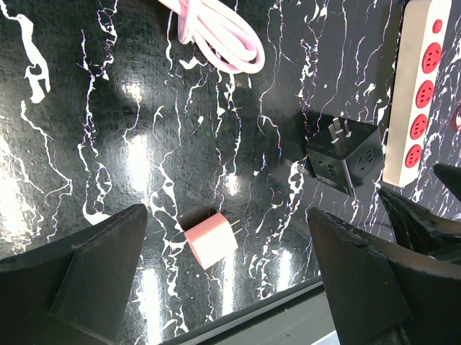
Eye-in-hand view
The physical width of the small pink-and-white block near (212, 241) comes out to 44 mm.
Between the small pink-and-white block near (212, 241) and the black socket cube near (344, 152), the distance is 161 mm.
